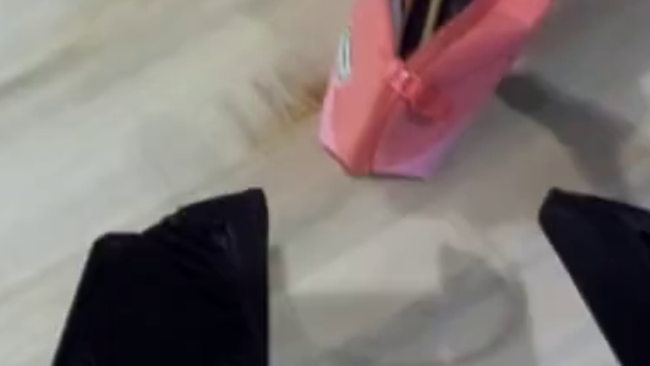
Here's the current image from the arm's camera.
Prompt: What depth would a depth sensor at the camera report for the bag located at x=449, y=38?
Response: Its depth is about 34.4 cm.

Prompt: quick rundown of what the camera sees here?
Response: A pink pouch sits on a pale, streaky surface near the top of the view, with some dark and tan items inside it. Two black gripper fingers reach in from the bottom, and there are soft shadows on the surface. The image is a bit blurry.

Prompt: Distance from camera: which is greater, point x=590, y=159 or point x=645, y=324?
Response: Point x=590, y=159.

Prompt: is point x=89, y=211 closer than 90 cm to the camera
Write 1 for yes and 0 for no.
Response: 1

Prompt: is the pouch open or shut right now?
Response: The pouch is open at the top.

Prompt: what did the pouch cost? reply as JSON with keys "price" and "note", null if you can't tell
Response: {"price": null, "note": "can't tell the price from the photo"}

Prompt: Estimate how far from the lens point x=112, y=146 is.
Response: 41.1 cm from the camera.

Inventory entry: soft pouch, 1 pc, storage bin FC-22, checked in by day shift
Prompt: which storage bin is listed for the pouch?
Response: Bin FC-22

